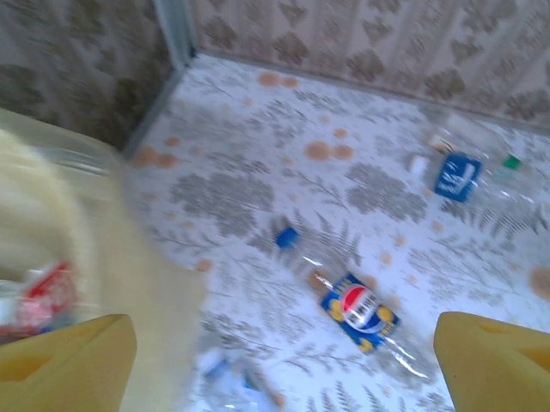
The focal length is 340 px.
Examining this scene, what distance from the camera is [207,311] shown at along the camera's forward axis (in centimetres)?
42.4

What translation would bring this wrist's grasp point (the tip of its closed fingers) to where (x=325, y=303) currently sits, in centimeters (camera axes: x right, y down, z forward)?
(5.3, 7.8, 29.3)

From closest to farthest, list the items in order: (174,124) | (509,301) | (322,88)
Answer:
(509,301) → (174,124) → (322,88)

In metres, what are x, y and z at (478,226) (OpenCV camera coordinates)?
(0.292, 0.029, 0.485)

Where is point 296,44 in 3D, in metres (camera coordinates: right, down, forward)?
(0.035, -0.297, 0.609)

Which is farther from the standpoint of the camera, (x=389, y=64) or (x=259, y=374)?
(x=389, y=64)

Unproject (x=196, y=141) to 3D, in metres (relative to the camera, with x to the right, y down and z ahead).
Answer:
(-0.134, -0.107, 0.548)

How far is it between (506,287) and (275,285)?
1.016 feet

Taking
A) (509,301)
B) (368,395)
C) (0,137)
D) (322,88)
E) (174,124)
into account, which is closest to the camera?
(0,137)

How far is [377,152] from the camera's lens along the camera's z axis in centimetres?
54.3

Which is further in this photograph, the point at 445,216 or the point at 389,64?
the point at 389,64

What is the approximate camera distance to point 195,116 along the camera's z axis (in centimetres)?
57.2

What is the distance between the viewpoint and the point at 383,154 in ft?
1.774

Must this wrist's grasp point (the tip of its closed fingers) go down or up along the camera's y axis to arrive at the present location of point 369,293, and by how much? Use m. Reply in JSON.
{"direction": "down", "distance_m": 0.065}

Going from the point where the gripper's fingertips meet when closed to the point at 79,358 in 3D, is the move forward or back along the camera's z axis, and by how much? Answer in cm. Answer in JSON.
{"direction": "back", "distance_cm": 2.5}

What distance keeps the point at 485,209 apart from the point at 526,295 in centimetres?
13.0

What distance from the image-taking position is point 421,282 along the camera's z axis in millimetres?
445

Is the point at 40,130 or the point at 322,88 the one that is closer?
the point at 40,130

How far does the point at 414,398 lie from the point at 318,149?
1.196 ft

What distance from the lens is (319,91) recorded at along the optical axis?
23.78 inches

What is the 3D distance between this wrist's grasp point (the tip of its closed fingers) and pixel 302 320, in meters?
0.345

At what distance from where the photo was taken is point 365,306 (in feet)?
1.215

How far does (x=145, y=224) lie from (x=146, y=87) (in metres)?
0.289

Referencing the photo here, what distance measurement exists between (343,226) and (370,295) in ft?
0.411

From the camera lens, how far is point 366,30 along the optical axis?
54.5cm

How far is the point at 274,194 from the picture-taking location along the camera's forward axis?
0.504m

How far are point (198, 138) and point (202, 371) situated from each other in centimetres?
34.7
